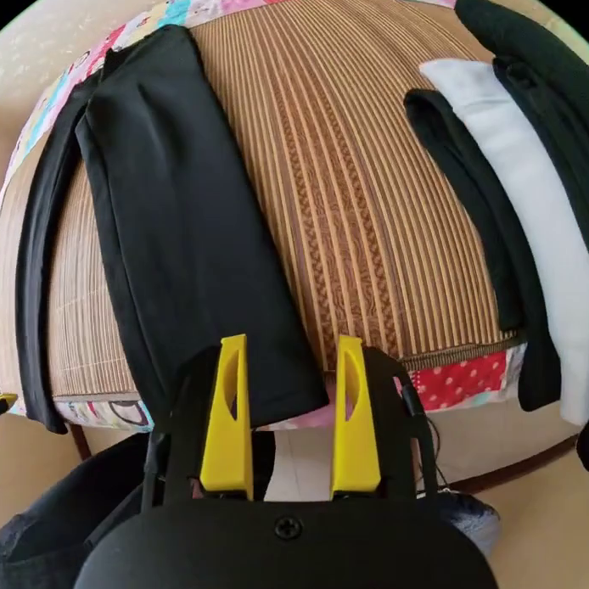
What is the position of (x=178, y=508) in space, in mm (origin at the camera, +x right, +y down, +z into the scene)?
(-28, 49, 37)

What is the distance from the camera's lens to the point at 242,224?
17.2cm

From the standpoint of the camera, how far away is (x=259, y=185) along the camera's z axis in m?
0.184

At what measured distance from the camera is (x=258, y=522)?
0.118 feet

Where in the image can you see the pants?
[186, 252]

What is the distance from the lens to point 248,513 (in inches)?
1.48

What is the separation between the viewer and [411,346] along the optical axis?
0.153 meters

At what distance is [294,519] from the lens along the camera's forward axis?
37 millimetres

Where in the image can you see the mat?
(356, 184)

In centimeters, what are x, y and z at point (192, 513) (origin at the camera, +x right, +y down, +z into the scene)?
(-2.4, 4.9, 3.6)

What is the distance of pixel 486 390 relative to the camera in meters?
0.158

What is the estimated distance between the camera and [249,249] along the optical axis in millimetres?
167

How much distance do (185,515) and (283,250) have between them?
0.160 metres
